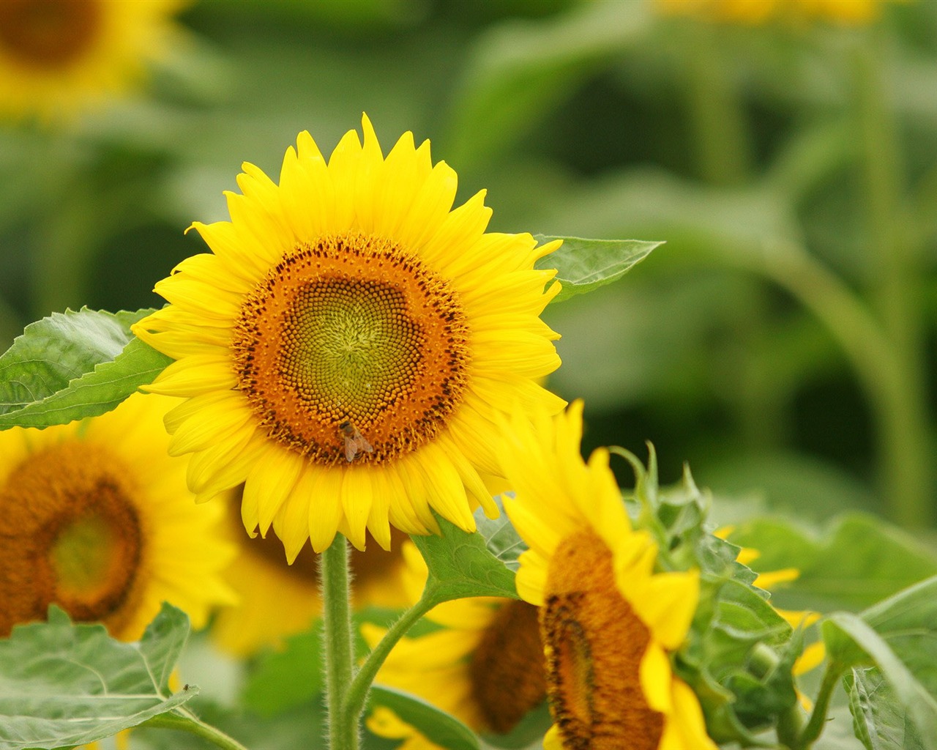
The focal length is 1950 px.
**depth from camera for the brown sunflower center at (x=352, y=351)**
About 25.4 in.

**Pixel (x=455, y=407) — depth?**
About 24.8 in.

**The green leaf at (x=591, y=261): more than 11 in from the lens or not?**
Yes.

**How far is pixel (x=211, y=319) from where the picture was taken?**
About 24.5 in.

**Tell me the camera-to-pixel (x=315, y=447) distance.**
About 24.6 in.

